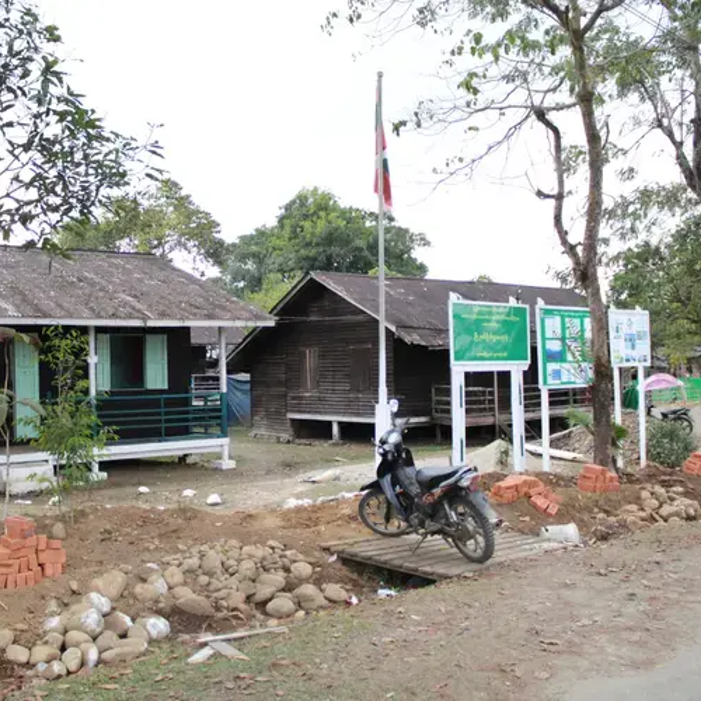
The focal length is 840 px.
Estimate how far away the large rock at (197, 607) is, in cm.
598.4
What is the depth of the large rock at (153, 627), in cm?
566.4
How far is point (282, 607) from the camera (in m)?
6.312
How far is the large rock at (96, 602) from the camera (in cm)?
571.5
